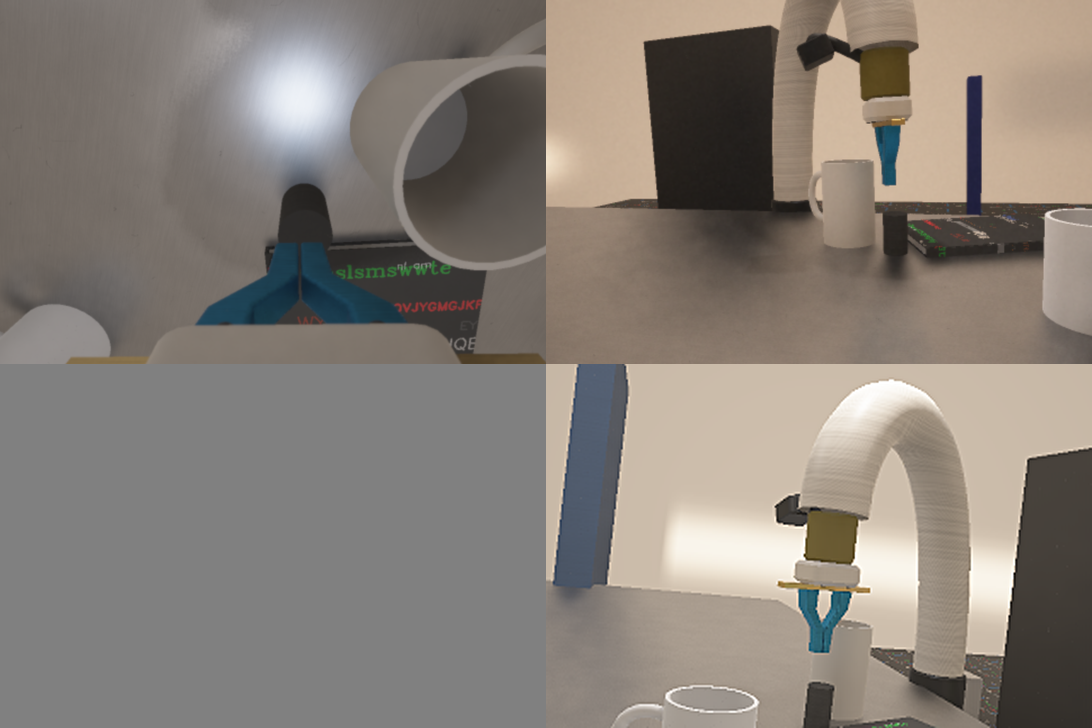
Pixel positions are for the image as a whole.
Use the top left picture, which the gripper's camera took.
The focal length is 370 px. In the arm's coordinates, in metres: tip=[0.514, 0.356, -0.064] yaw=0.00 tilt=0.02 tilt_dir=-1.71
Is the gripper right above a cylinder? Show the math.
Cylinder: pixel (305, 217)
Where the gripper would land: (299, 223)
Gap right in the image ≈ 0.003 m
Gap up in the image ≈ 0.004 m
Image right, in the arm's axes = (cos(yaw), sin(yaw)) = (cos(0.00), sin(0.00)) = (1.000, 0.000)
Image up, in the arm's axes = (-sin(yaw), cos(yaw)) = (0.000, 1.000)
Move = gap right · image right + gap up · image up = 0.003 · (1.000, 0.000) + 0.004 · (0.000, 1.000) = (0.003, 0.004) m
New position = tip + move = (0.514, 0.356) + (0.003, 0.004) = (0.517, 0.360) m
Length of the move = √(0.003² + 0.004²) = 0.005 m
Lined up (within 0.02 m)? 0.005 < 0.02, so yes
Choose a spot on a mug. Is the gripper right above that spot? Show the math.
Mug: pixel (484, 147)
Where the gripper would land: (299, 223)
Gap right in the image ≈ 0.096 m
Gap up in the image ≈ 0.034 m
Image right, in the arm's axes = (cos(yaw), sin(yaw)) = (cos(0.00), sin(0.00)) = (1.000, 0.000)
Image up, in the arm's axes = (-sin(yaw), cos(yaw)) = (0.000, 1.000)
Move = gap right · image right + gap up · image up = 0.096 · (1.000, 0.000) + 0.034 · (0.000, 1.000) = (0.096, 0.034) m
New position = tip + move = (0.514, 0.356) + (0.096, 0.034) = (0.610, 0.390) m
Length of the move = √(0.096² + 0.034²) = 0.102 m
Lined up (within 0.02 m)? 0.102 ≥ 0.02, so no
